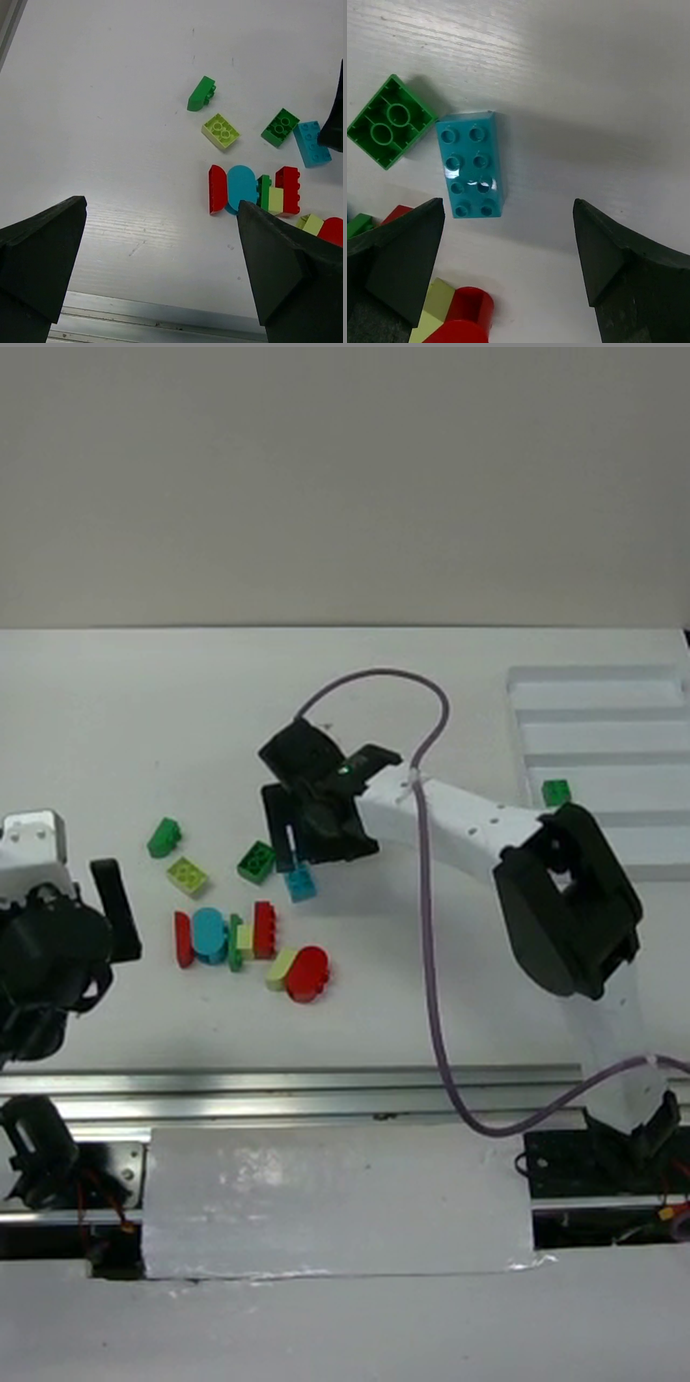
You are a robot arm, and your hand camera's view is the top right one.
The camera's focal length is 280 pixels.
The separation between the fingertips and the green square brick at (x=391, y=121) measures 3 inches.
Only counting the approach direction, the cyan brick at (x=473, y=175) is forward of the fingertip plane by 1 inch.
